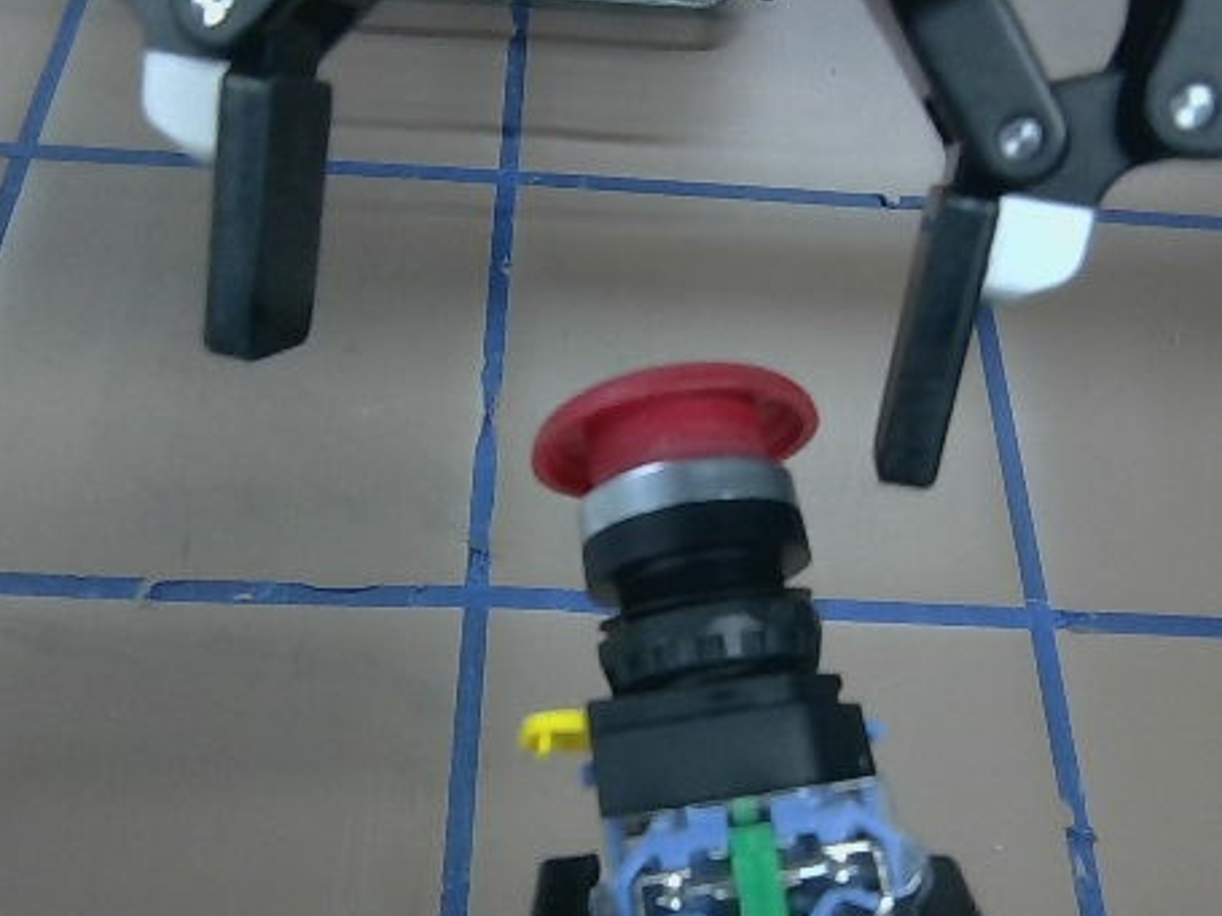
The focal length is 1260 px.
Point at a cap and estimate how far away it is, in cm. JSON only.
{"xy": [675, 420], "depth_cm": 16.6}
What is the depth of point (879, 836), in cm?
14.4
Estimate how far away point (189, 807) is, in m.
0.43
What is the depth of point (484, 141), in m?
0.57
